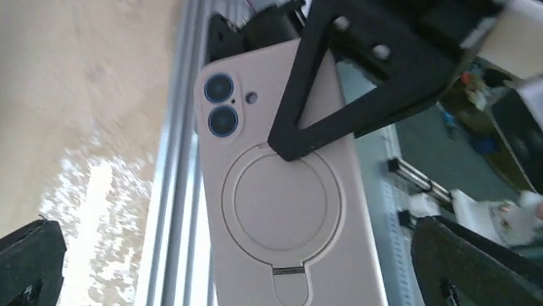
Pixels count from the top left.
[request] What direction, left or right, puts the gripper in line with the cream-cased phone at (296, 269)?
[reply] The answer is right.
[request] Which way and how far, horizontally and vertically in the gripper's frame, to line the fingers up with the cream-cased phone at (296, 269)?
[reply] You'd move 2.7 centimetres right and 6.5 centimetres down.
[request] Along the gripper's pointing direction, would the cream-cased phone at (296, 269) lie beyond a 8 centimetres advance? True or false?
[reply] false
